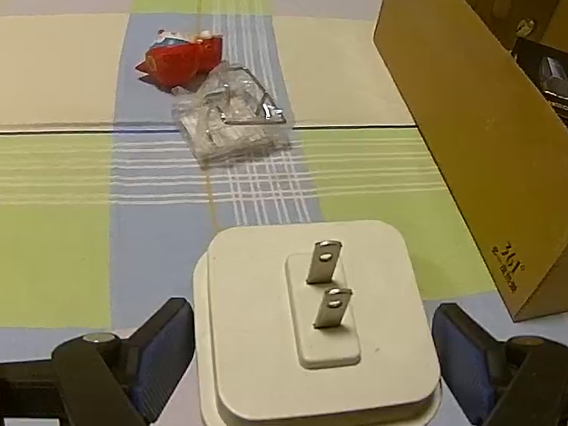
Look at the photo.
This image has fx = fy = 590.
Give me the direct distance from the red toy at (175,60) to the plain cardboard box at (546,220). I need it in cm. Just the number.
30.0
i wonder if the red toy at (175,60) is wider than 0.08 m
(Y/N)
N
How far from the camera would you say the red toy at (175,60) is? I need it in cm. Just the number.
45.0
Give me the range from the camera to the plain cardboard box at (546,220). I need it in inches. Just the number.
12.9
